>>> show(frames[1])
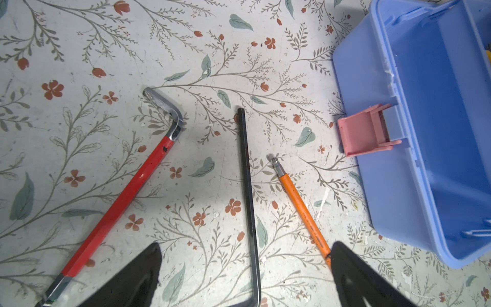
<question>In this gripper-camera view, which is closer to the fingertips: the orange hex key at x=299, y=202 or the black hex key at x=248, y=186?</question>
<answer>The black hex key</answer>
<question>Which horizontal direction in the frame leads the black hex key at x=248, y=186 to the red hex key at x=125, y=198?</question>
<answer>Left</answer>
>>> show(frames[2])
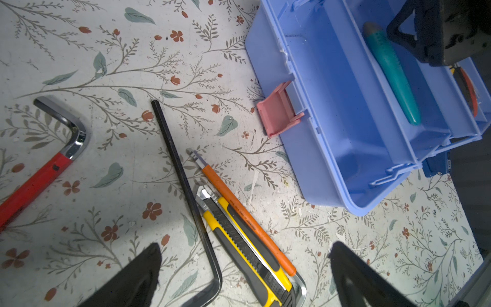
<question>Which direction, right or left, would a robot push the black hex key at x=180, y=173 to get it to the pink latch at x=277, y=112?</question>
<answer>Right</answer>
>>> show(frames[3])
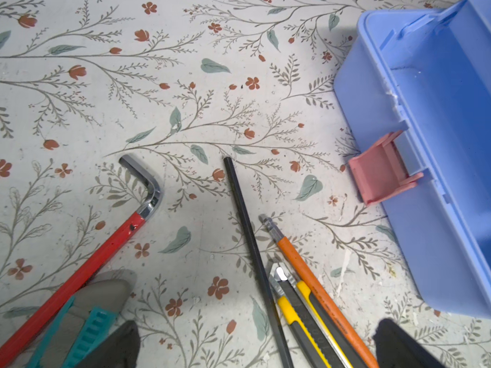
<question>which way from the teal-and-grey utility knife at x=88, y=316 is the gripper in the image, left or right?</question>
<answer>Right</answer>
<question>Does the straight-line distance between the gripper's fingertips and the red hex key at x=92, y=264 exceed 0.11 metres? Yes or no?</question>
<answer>Yes</answer>
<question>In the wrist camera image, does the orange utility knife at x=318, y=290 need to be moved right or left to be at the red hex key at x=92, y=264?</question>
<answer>Left</answer>
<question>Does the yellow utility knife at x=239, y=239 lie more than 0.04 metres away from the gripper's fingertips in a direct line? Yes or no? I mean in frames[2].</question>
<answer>Yes</answer>
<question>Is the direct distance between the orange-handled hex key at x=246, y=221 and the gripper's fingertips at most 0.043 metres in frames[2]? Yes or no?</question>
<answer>No</answer>
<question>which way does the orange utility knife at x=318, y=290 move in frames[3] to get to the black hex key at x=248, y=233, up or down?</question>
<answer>Up</answer>
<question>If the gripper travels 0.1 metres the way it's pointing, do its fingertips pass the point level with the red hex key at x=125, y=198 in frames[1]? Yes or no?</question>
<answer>Yes</answer>
